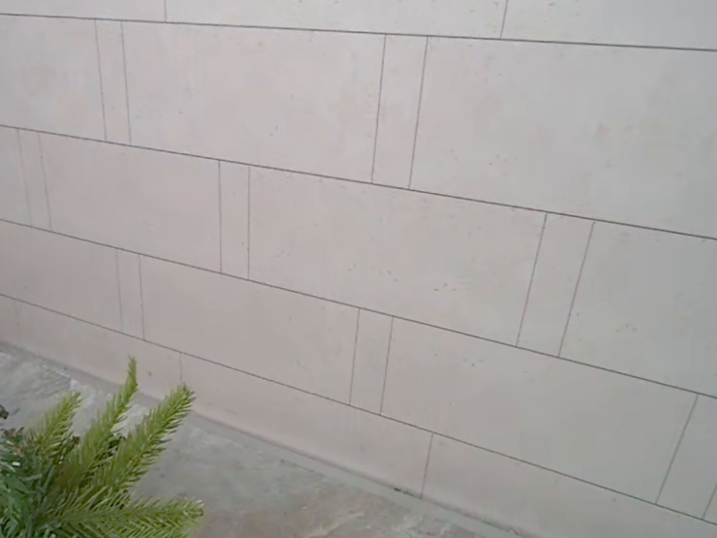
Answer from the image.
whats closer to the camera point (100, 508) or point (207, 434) point (100, 508)
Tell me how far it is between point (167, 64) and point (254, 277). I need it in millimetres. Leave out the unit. 241
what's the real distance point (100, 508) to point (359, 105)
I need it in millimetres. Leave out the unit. 433
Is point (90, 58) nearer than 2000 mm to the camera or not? Yes.
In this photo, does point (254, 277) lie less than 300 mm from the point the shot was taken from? No.
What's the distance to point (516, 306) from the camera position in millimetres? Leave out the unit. 671
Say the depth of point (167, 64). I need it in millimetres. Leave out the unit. 681
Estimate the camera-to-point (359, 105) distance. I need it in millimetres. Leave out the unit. 638
